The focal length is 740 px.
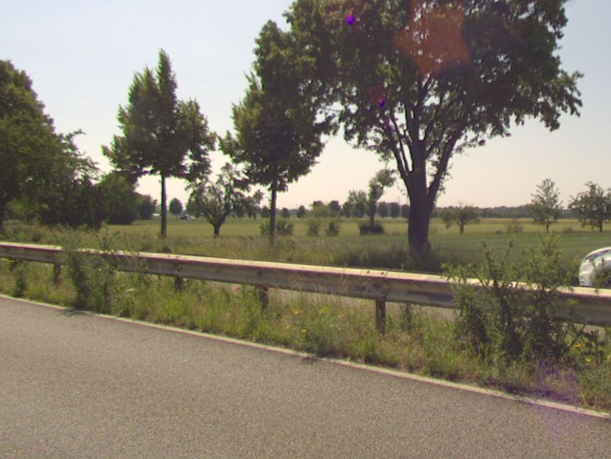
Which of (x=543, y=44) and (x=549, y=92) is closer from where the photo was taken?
(x=543, y=44)

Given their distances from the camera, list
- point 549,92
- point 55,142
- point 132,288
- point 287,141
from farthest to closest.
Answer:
1. point 55,142
2. point 287,141
3. point 549,92
4. point 132,288

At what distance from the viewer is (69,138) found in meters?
52.0

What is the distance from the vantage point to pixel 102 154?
135 ft

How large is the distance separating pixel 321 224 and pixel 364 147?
40408mm

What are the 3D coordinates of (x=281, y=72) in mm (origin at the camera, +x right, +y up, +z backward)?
(-696, 4602, -22341)

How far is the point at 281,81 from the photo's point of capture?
22.6 meters

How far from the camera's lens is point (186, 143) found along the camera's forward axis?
132 ft

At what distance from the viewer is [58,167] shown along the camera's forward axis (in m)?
49.3

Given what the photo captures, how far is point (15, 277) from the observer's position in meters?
14.6

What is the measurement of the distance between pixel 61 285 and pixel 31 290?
1.11m

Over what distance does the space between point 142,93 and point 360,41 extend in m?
22.9

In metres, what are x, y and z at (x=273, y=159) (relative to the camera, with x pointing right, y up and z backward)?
(-1.33, 3.01, -32.93)

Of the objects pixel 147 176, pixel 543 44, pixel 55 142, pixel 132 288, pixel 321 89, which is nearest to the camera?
pixel 132 288

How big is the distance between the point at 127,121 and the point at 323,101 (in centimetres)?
1726

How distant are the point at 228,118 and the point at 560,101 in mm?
14957

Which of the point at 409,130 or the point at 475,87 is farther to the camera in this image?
the point at 409,130

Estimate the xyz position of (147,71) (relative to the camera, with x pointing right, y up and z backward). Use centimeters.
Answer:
(-831, 820, -4056)

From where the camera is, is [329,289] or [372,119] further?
[372,119]

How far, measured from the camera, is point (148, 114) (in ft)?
135

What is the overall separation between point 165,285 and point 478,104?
45.0 ft

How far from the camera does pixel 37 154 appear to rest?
50.2 m

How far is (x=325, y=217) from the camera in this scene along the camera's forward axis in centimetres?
6905
